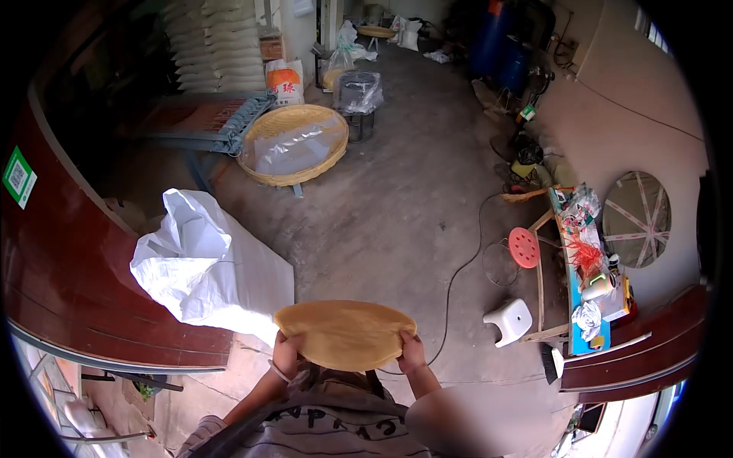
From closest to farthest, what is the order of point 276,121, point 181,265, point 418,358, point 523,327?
point 418,358 < point 181,265 < point 523,327 < point 276,121

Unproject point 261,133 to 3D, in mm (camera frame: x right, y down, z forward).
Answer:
(-742, -751, 1588)

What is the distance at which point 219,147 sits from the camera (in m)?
1.15

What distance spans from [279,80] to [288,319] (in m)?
2.18

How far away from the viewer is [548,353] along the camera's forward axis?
1.16 meters

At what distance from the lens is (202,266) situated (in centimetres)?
51.4

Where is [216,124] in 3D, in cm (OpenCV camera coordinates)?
(-96.2, -72.4, 127.5)

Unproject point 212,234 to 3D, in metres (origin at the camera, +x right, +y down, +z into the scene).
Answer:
(-0.465, 0.011, 0.652)

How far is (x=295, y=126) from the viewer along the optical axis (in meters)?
1.62

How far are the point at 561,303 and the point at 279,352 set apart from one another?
2.40 metres

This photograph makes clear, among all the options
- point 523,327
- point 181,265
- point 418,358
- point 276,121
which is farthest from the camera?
point 276,121

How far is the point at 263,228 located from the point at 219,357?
0.93 meters

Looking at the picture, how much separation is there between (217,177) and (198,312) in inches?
58.99

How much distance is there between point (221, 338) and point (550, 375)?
2.44 m

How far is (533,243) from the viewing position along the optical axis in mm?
1337

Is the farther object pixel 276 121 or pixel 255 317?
pixel 276 121

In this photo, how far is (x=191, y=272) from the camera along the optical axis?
498 millimetres

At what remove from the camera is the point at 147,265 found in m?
0.44

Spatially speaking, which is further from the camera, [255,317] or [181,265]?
[255,317]

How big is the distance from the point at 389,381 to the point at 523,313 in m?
0.98

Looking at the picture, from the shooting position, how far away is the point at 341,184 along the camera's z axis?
1.81m

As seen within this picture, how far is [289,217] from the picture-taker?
1.66 m

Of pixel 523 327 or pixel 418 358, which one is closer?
pixel 418 358
